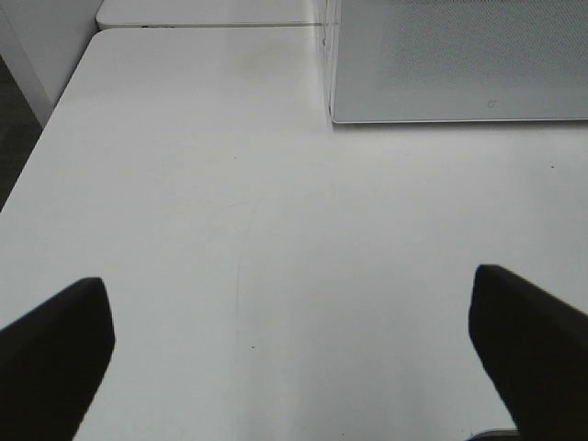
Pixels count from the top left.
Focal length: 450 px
> Is it the case that point (459,144) lies farther from the camera than point (28,333)? Return a boolean.
true
> How much distance lies between point (356,369) and point (196,116), point to point, in centimetres?
36.3 centimetres
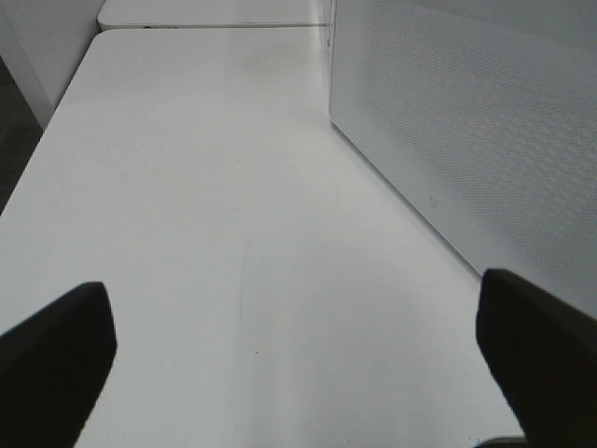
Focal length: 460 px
> Is it the case that point (26,387) lies farther from the camera than point (396,68)? Return a boolean.
false
> How much distance lies between point (39,387) and point (225,307), point to point, in centimetres?
31.3 centimetres
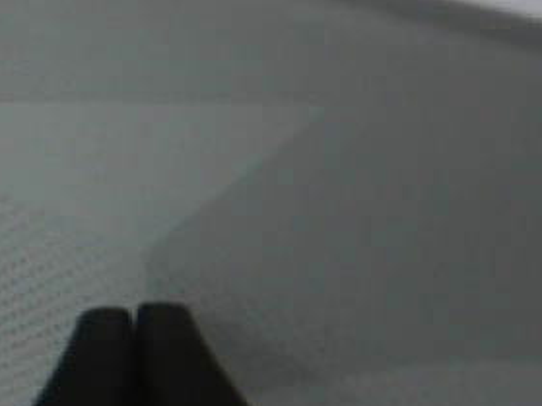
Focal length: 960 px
> How much distance lies between point (391,193) and point (331,20), point to point, in centimetres?
1.9 centimetres
